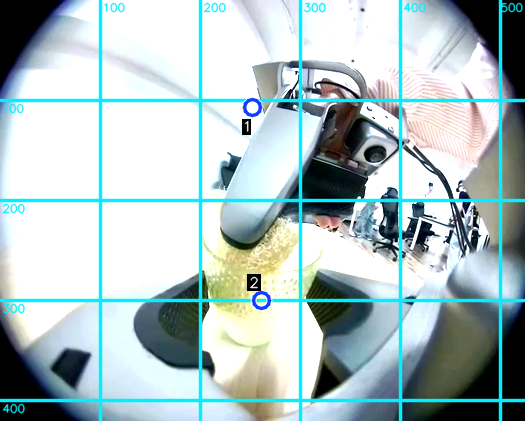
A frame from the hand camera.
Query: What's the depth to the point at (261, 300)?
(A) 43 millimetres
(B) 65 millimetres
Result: A
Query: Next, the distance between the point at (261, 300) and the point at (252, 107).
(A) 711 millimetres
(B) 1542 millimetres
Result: B
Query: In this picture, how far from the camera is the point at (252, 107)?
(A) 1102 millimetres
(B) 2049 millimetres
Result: A
